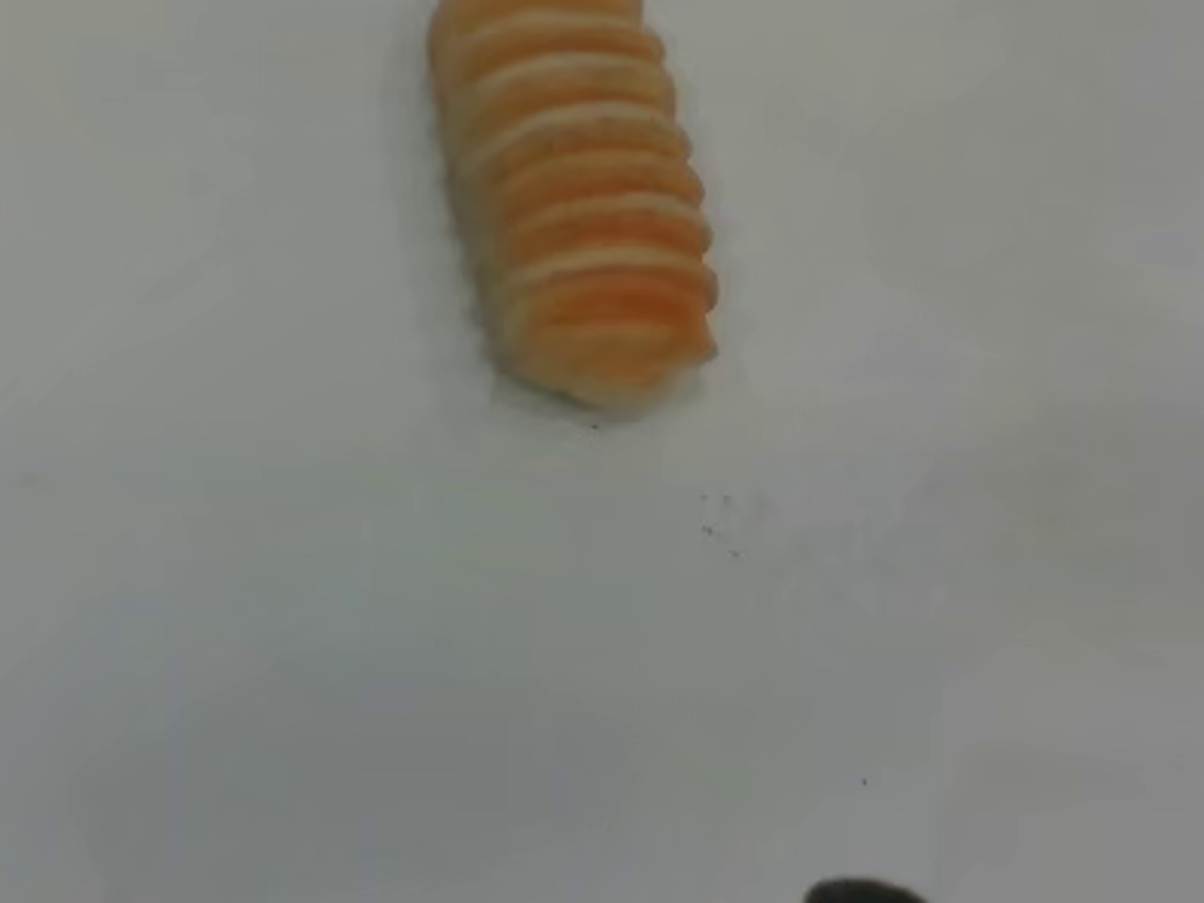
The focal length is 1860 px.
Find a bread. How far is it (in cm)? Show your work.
Position in the image: (579, 190)
Edges: (458, 204), (687, 141)
Size in pixels = sqrt((687 - 458)^2 + (204 - 141)^2) = 238 px
Real size: about 6.2 cm
Depth = focal length * real size / size in pixels = 1860 * 6.2 / 238 = 48.5 cm
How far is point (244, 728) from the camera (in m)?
0.464
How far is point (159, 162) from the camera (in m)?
0.543
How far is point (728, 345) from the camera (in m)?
0.506
